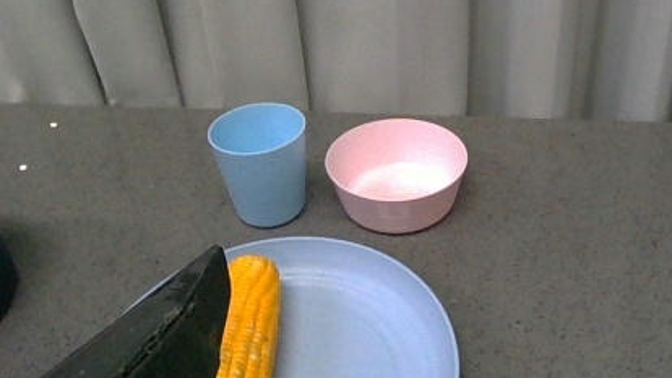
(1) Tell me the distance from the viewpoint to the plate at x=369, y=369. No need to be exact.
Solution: 0.41 meters.
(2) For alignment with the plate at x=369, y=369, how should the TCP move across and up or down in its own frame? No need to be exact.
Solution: Left 0.05 meters; down 0.27 meters.
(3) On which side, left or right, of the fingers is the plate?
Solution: Left.
